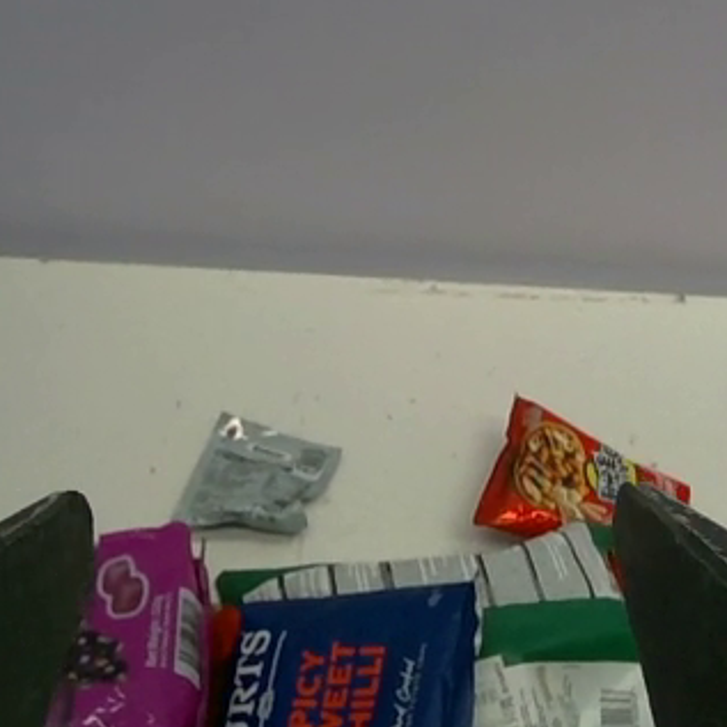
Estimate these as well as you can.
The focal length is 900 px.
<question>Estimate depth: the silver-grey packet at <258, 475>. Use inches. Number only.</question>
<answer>23.4</answer>
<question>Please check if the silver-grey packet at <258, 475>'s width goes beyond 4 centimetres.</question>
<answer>yes</answer>
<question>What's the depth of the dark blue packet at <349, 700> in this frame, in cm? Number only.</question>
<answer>42.3</answer>
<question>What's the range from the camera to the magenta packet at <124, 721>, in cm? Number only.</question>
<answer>39.6</answer>
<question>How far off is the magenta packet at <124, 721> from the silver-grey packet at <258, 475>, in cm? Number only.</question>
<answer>21.7</answer>
